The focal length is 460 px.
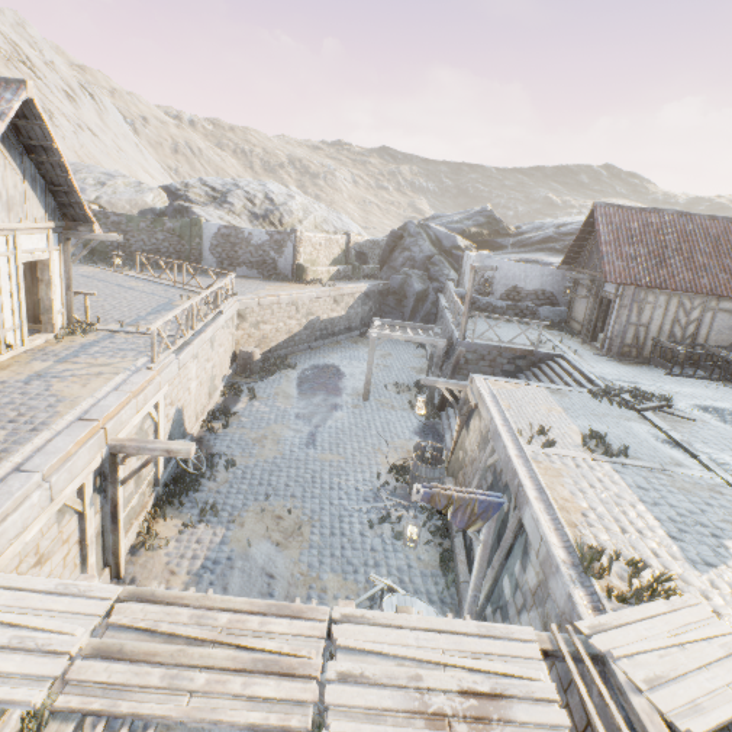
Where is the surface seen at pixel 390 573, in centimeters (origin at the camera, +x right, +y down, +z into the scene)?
(54, 455, 1043)

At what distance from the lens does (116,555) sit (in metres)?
9.21

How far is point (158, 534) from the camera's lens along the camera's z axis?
10444mm

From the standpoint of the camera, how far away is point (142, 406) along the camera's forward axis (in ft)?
33.1

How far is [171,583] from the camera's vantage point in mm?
9440

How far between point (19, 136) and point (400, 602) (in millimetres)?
12563

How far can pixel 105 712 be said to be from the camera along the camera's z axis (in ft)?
11.9

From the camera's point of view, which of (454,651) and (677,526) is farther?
(677,526)

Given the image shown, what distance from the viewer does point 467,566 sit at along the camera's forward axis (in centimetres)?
1038

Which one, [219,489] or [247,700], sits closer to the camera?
[247,700]

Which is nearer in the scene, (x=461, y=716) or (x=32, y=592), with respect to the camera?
(x=461, y=716)

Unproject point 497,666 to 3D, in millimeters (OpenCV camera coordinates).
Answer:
(1216, 2754, 4395)

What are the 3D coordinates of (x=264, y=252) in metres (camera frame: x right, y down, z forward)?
(-6.32, -7.09, 28.60)

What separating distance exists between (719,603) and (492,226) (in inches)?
1475

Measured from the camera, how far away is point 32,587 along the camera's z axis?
460 cm

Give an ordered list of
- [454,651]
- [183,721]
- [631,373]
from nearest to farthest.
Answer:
1. [183,721]
2. [454,651]
3. [631,373]

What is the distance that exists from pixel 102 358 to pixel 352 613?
391 inches

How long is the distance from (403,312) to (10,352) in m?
24.0

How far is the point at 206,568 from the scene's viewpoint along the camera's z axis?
32.5 ft

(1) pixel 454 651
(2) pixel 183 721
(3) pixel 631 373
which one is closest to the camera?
(2) pixel 183 721

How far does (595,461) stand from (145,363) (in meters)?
10.6

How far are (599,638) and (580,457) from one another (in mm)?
5061

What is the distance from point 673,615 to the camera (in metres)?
5.50
